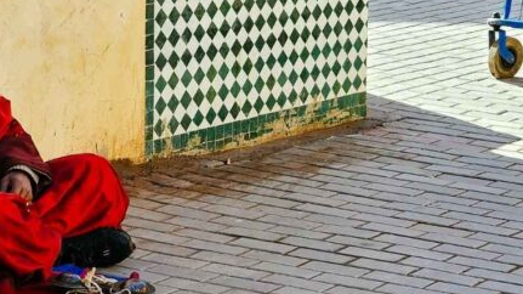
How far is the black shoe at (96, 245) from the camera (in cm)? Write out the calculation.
Edges: (61, 248), (135, 248)
Actual span across the line of sight ≈ 25.8 cm
Span in the image = 135 - 61 = 74 px
Focal length ≈ 1780 px
Depth = focal length * actual span / span in the image = 1780 * 25.8 / 74 = 620.6 cm
